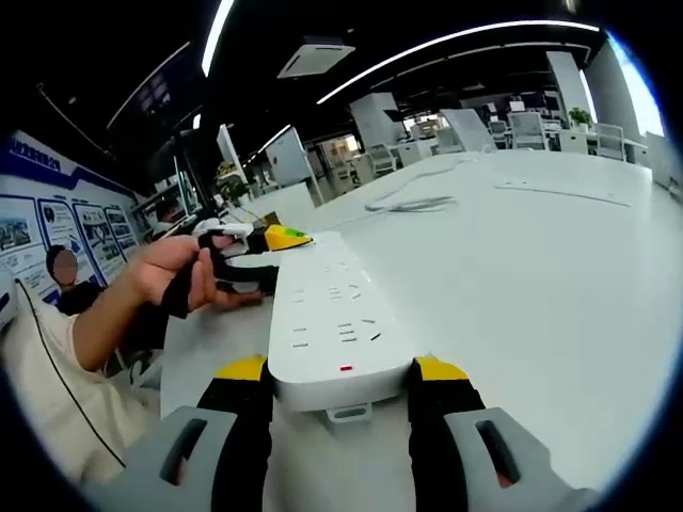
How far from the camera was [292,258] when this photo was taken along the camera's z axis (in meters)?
0.22

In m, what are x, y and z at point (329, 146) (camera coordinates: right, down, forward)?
(-0.308, -2.912, 5.267)

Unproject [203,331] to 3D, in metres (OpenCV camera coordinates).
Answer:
(-0.172, 0.089, 0.233)

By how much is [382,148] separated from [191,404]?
158.03 inches

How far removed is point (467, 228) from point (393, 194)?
288 mm

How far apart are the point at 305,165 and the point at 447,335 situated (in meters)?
2.39

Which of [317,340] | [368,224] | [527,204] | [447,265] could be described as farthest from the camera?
[368,224]

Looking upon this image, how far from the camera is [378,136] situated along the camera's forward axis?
5.48 metres

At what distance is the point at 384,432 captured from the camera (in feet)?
0.29

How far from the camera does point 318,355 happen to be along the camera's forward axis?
0.10m

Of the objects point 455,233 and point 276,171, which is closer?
point 455,233

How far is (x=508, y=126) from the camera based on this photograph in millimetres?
3254

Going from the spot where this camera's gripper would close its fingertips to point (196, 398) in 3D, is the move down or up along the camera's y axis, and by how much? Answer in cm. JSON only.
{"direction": "down", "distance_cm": 6.2}

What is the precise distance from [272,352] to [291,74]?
3818 mm

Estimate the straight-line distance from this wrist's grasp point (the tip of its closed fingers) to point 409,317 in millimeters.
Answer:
51

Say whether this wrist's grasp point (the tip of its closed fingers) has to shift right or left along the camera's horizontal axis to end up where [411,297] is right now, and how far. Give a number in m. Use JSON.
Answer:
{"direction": "right", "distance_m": 0.047}

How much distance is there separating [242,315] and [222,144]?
3744 mm

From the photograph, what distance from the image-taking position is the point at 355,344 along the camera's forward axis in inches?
4.07

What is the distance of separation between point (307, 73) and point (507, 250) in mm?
3902

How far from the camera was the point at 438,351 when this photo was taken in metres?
0.12

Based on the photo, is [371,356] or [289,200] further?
[289,200]

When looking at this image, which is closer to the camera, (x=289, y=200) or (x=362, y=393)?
(x=362, y=393)

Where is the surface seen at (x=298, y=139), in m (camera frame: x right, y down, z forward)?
(-0.451, -1.272, 2.099)

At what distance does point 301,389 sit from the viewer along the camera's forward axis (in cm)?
8.2

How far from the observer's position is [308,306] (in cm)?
13.6

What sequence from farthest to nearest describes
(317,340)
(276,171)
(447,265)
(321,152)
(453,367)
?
1. (321,152)
2. (276,171)
3. (447,265)
4. (317,340)
5. (453,367)

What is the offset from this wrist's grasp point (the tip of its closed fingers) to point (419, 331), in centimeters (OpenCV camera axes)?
(4.3, -0.6, 1.5)
